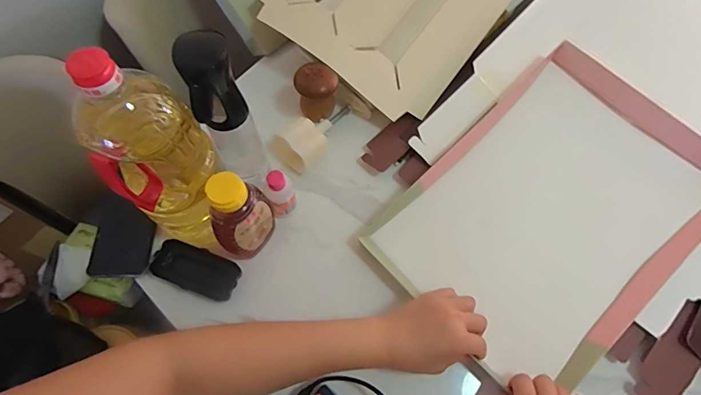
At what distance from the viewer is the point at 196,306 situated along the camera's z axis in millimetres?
533

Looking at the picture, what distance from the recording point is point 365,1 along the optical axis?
0.62 m

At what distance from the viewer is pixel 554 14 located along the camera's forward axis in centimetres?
65.4

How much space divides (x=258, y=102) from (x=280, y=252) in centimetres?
29.7

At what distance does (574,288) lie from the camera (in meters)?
0.60

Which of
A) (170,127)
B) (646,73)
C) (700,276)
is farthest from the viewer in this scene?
(646,73)

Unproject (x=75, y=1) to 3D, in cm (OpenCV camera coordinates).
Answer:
(-54.9, -39.1, 82.6)

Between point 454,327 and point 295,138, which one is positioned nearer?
point 454,327

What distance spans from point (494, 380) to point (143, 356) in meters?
0.38

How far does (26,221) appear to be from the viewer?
0.61m

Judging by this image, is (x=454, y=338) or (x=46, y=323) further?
(x=46, y=323)

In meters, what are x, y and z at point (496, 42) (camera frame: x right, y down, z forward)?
(0.218, -0.232, 0.619)

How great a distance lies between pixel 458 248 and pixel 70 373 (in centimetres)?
51.4

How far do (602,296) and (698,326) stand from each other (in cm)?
10.5

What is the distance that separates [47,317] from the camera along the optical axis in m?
0.58

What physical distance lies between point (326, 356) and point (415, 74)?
0.42m

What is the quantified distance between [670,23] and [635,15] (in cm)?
6.3

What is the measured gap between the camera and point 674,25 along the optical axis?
696mm

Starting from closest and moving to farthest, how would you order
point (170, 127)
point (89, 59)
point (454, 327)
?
point (89, 59)
point (170, 127)
point (454, 327)

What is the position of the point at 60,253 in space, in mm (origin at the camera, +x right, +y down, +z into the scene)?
(-447, 86, 639)

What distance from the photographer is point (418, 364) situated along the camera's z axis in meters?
0.43

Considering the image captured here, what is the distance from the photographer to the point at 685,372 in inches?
19.39

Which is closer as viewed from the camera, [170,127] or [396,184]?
[170,127]
